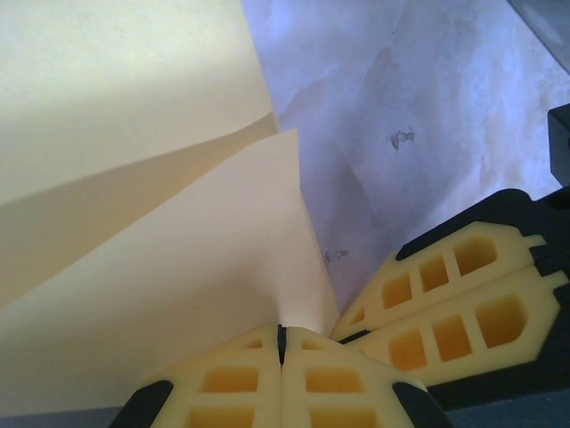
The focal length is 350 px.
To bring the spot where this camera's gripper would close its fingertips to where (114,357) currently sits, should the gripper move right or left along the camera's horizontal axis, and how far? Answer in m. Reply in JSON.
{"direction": "left", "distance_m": 0.032}

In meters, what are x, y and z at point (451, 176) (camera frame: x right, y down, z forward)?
(0.076, -0.018, 0.154)

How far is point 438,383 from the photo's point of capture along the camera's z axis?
0.074 metres

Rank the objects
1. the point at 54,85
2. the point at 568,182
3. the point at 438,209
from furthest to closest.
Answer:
the point at 438,209
the point at 568,182
the point at 54,85

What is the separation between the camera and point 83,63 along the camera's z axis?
6.4cm

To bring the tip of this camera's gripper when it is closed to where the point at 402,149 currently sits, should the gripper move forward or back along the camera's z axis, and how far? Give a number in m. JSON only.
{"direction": "forward", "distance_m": 0.036}

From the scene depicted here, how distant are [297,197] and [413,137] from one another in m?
0.064

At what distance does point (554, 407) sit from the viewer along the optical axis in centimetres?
6.1

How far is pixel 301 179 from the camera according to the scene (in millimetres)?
99

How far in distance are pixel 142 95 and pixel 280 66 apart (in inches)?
1.51

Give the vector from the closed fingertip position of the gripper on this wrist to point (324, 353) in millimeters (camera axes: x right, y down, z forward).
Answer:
(9, -5, -19)

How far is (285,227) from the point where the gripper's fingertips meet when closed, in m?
0.031

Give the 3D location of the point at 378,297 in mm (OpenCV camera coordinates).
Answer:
(30, 24, 105)

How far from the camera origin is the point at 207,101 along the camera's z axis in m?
0.080

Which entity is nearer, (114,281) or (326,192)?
(114,281)

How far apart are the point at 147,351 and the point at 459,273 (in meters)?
0.077

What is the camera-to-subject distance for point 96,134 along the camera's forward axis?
6.6 cm

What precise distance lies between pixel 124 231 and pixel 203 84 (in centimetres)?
3.7

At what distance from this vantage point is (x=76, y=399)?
63 mm

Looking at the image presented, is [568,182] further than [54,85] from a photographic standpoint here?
Yes

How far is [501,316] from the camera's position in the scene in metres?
0.077

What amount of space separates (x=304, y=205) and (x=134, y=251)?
1.90 inches

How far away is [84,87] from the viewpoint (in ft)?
0.210

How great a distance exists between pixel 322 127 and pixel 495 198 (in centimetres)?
5.2

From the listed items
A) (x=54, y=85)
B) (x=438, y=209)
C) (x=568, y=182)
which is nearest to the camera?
(x=54, y=85)

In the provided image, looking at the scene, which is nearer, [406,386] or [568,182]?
[406,386]

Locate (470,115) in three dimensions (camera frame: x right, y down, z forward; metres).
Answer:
(0.090, -0.048, 0.163)
